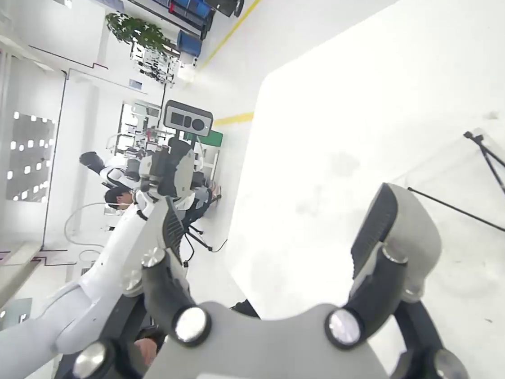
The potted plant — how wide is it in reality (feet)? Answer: My estimate is 1.8 ft.
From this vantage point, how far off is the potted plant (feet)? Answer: That's 14.1 ft.
